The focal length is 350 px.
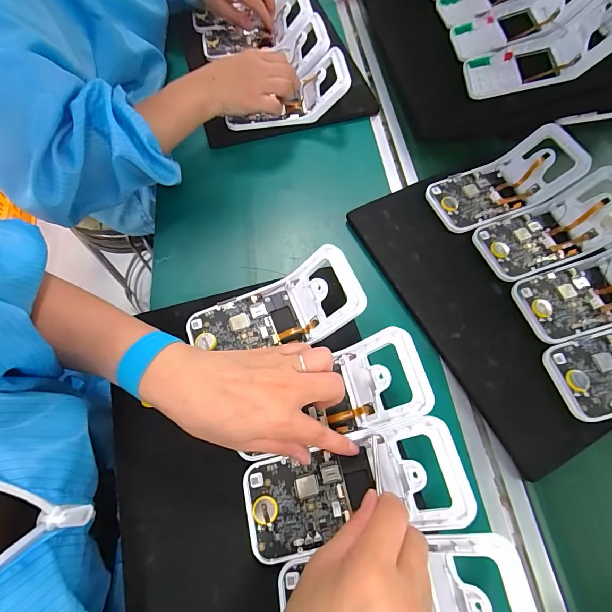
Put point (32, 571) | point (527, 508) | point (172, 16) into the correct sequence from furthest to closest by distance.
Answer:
1. point (172, 16)
2. point (527, 508)
3. point (32, 571)

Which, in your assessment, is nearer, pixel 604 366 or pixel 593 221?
pixel 604 366

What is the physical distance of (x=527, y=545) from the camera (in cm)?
30.2

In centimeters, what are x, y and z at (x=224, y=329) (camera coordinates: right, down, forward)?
(-8.2, 2.4, 35.3)

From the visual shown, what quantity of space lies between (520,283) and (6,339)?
450 mm

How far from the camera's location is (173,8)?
0.55m

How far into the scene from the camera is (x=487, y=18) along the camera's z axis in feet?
1.67

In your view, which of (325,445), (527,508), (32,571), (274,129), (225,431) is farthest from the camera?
(274,129)

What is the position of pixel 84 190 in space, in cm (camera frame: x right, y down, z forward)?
(-23.7, -12.4, 37.8)

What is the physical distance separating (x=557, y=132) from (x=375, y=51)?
13.02 inches

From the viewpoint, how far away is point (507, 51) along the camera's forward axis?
484mm

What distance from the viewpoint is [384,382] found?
0.971 ft

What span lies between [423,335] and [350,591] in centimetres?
23.8

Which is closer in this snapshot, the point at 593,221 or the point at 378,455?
the point at 378,455

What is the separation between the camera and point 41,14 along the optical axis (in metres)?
0.33

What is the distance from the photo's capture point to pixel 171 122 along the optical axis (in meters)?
0.41

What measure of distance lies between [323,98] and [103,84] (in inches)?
10.05

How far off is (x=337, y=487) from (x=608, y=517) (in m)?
0.25

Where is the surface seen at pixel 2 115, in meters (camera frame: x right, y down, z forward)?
(-0.280, -0.176, 0.326)

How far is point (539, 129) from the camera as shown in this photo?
42.9 centimetres

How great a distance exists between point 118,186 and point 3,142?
4.00 inches

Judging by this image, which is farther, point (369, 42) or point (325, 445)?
point (369, 42)

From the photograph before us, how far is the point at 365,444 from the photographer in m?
0.31
